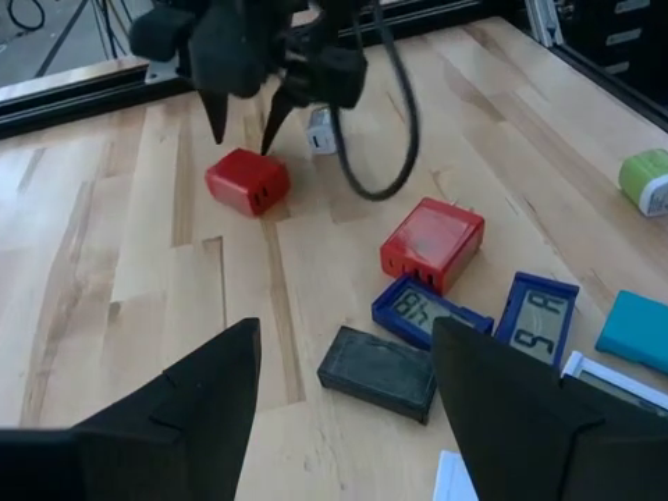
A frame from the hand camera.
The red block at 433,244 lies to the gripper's right.
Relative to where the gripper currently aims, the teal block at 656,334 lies 6.6 inches to the right and 2.4 inches down.
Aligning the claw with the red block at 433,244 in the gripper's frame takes 2.6 inches to the right and 1.4 inches down.
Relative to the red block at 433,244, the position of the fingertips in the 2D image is lower.
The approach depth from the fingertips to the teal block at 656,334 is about 4.2 inches.
